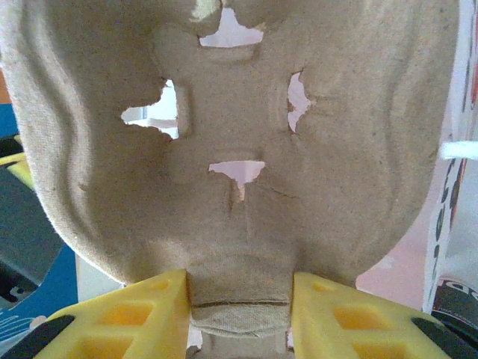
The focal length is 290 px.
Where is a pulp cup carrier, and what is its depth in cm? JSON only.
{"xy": [239, 149], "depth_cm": 10.5}
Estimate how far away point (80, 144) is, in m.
0.076
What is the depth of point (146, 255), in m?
0.091
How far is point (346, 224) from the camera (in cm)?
8.7
